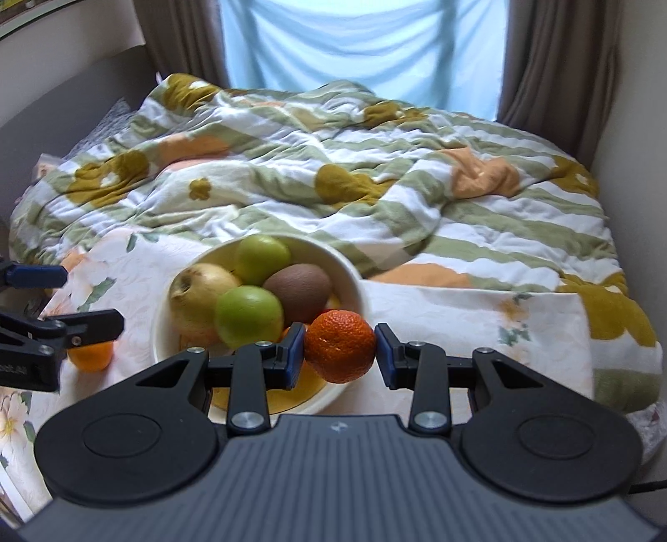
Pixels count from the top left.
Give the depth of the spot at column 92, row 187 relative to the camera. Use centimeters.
Roughly 76.3 cm from the viewpoint.

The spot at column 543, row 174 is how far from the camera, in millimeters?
Roughly 723 mm from the viewpoint.

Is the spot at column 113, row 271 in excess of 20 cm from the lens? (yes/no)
Yes

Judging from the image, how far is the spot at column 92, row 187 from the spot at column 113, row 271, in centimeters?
Estimated: 69.9 cm.

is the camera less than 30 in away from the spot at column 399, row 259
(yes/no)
Yes

